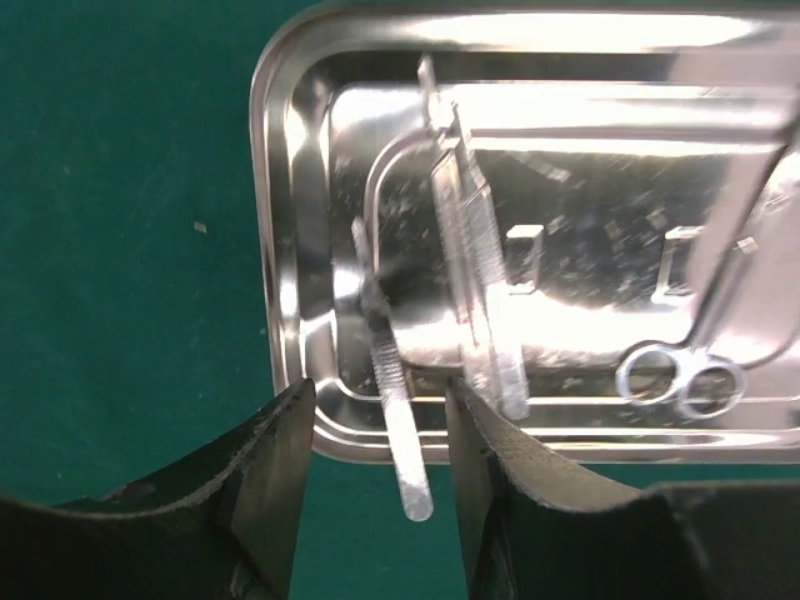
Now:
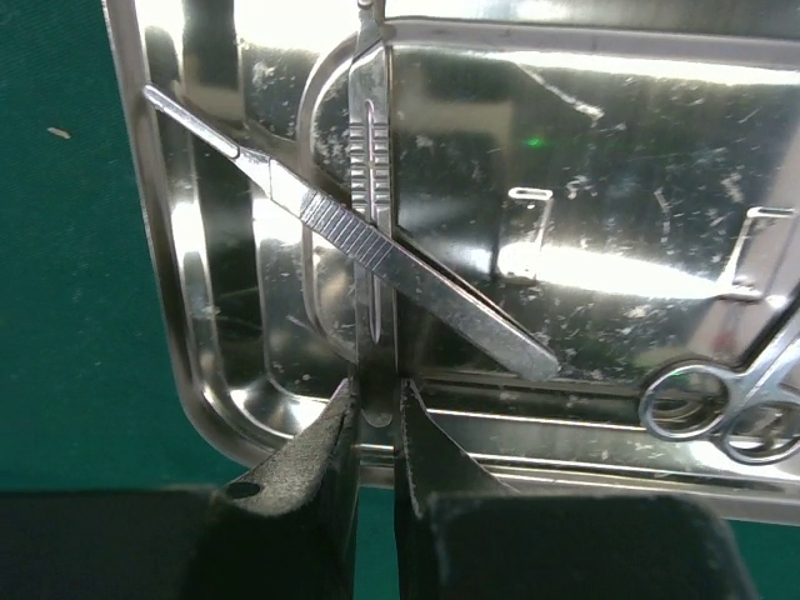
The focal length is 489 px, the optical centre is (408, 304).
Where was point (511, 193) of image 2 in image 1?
[509, 234]
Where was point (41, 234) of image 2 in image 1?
[176, 295]
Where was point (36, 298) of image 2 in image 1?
[167, 343]
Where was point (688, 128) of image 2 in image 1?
[619, 185]
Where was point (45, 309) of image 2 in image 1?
[173, 352]
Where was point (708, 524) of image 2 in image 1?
on the gripper
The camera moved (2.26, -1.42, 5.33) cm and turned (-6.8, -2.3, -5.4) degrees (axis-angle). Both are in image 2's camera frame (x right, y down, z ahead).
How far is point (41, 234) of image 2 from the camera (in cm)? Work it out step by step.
Same point in image 1: (176, 295)
Lens distortion: small
With the camera's turn undone = (176, 295) rotated by (6.8, 2.3, 5.4) degrees = (202, 216)
Shift in x = 202 - 41 = 161 px
Pixels from centre = 202 - 408 = -206 px
Depth = (focal length * move right - pixels from centre * move ahead) / shift = (489 * 2.26 - (-206) * 5.33) / 161 = (1105.14 - (-1097.98)) / 161 = 2203.12 / 161 = 13.7 cm
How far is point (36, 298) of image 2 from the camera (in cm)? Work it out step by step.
Same point in image 1: (167, 343)
Lens distortion: small
With the camera's turn undone = (167, 343) rotated by (6.8, 2.3, 5.4) degrees = (191, 263)
Shift in x = 191 - 36 = 155 px
Pixels from centre = 191 - 408 = -217 px
Depth = (focal length * move right - pixels from centre * move ahead) / shift = (489 * 2.26 - (-217) * 5.33) / 155 = (1105.14 - (-1156.61)) / 155 = 2261.75 / 155 = 14.6 cm
